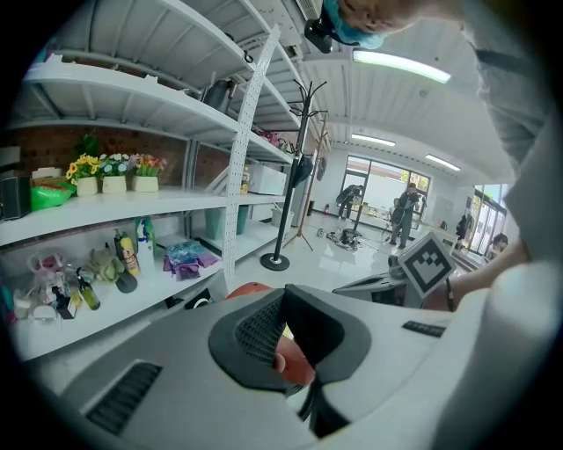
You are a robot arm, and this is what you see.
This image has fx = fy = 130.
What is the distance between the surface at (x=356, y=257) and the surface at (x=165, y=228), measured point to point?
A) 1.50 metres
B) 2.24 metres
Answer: B) 2.24 metres
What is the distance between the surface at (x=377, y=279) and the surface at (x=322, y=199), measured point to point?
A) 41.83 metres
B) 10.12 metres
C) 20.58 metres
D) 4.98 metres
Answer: D) 4.98 metres
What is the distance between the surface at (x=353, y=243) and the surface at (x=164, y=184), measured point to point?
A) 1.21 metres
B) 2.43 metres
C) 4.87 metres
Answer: B) 2.43 metres
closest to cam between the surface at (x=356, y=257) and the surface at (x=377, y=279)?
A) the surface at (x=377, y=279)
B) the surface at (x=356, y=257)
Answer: A) the surface at (x=377, y=279)
